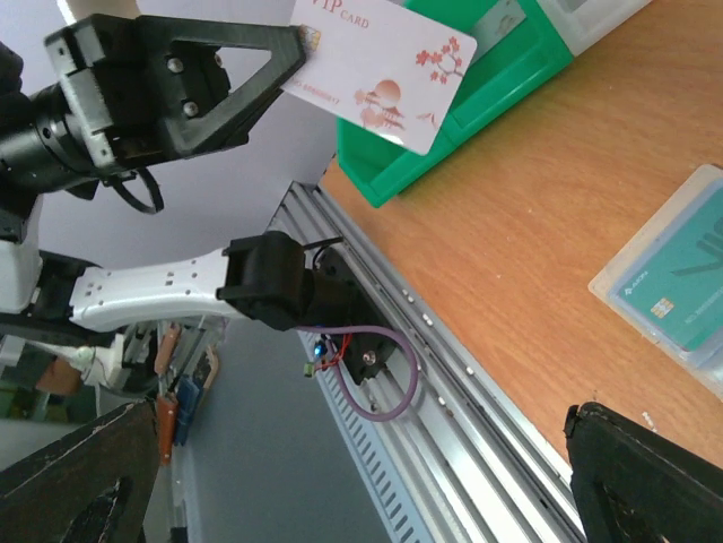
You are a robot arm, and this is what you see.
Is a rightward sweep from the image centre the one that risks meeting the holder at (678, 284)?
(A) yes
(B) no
A
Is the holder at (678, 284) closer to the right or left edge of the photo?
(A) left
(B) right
B
